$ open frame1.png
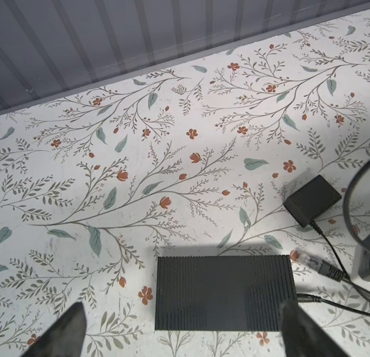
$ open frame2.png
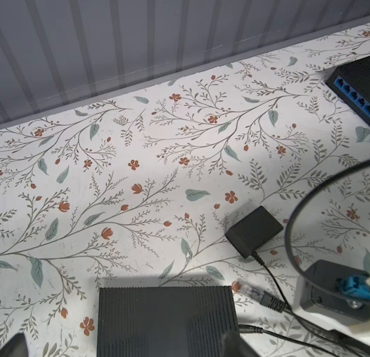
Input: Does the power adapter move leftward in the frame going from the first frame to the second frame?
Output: yes
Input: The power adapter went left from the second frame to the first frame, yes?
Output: no
